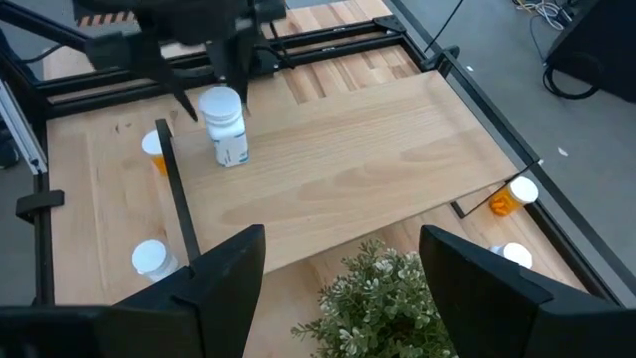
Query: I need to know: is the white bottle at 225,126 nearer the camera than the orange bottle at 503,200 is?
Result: Yes
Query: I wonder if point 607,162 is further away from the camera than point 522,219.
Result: Yes
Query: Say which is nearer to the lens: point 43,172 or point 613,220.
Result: point 43,172
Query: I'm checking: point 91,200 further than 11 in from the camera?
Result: Yes
